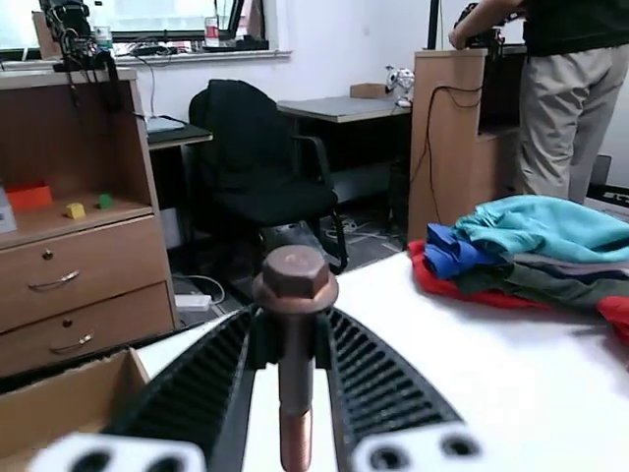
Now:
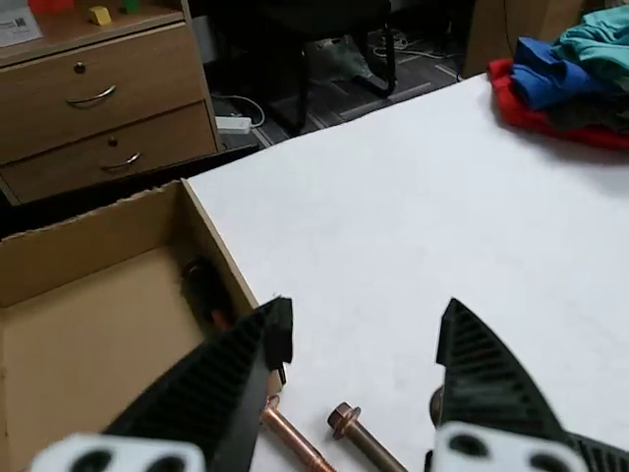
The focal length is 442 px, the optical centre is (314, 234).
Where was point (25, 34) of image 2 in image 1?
[1, 227]
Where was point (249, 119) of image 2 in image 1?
[209, 296]
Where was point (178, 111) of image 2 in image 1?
[138, 291]
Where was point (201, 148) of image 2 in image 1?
[158, 326]
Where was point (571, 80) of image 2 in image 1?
[464, 255]
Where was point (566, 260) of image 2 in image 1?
[481, 408]
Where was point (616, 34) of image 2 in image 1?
[496, 221]
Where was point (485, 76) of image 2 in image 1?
[406, 253]
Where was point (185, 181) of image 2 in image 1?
[133, 351]
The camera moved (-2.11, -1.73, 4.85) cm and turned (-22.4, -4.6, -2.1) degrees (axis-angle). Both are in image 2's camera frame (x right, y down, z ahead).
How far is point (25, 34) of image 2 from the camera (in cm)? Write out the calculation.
In image 1: (1, 227)
Lens distortion: small
With the camera's turn undone = (1, 227) rotated by (22.4, 4.6, 2.1) degrees = (30, 37)
Parallax in x = 30 − 25 = 5 px, too small to triangulate
Estimated depth ≈ 90.4 cm
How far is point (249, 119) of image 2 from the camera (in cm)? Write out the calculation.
In image 1: (209, 296)
Lens distortion: small
With the camera's turn undone = (209, 296) rotated by (22.4, 4.6, 2.1) degrees = (245, 117)
Parallax in x = 245 − 249 = -4 px, too small to triangulate
Estimated depth ≈ 182.2 cm
